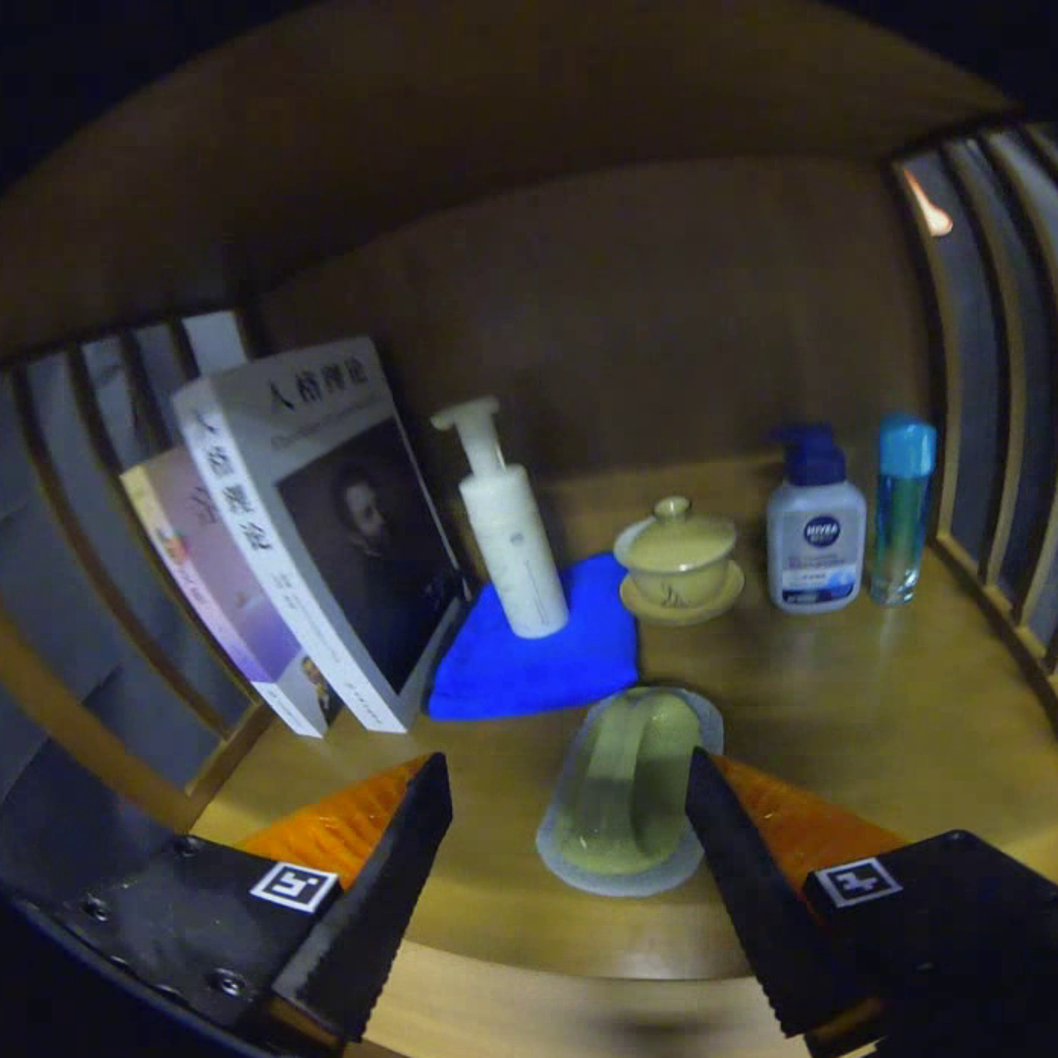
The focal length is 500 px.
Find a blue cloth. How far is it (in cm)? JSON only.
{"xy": [506, 675], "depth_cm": 28.8}
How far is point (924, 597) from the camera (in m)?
0.285
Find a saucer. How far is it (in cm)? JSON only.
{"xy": [694, 614], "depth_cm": 31.1}
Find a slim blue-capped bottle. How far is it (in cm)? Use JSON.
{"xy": [905, 431], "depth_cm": 22.4}
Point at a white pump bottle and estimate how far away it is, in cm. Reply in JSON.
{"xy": [498, 500], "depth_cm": 28.5}
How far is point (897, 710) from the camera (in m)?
0.218
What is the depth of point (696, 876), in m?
0.171
